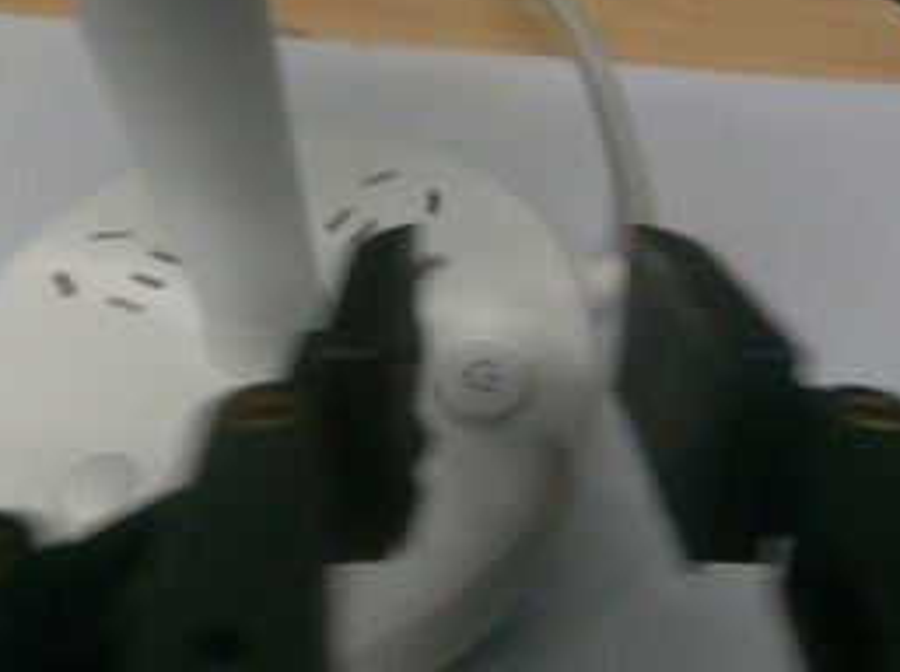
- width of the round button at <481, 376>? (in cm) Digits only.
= 1.6
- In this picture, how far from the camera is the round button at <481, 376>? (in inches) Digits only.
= 5.1
